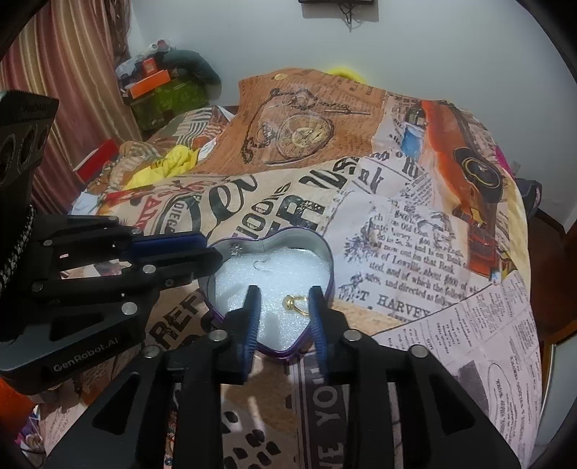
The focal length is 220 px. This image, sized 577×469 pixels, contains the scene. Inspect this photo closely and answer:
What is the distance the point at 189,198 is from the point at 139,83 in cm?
137.3

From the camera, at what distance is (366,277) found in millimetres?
175

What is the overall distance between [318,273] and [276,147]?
36.5cm

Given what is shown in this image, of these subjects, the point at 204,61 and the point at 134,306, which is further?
the point at 204,61

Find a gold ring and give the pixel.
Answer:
(291, 299)

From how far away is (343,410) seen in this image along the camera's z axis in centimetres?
10.6

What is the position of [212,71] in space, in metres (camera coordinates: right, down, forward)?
(-0.474, -1.151, 1.173)

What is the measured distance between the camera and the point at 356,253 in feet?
0.616

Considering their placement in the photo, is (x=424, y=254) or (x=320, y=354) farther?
(x=424, y=254)

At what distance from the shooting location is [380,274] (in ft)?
0.570

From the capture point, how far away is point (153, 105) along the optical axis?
1.117 m

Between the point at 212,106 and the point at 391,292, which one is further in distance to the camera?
the point at 212,106

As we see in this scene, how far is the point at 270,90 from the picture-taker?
1.518ft

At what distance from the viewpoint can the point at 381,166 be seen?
278 millimetres

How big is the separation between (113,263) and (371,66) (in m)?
1.347

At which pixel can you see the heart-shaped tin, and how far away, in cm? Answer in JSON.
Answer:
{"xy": [326, 258], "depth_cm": 16.3}

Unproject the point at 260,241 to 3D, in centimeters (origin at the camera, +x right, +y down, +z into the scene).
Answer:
(-1.6, 0.2, 17.8)

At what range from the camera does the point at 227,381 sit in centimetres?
6.2

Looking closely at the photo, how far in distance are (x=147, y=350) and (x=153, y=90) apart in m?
1.574
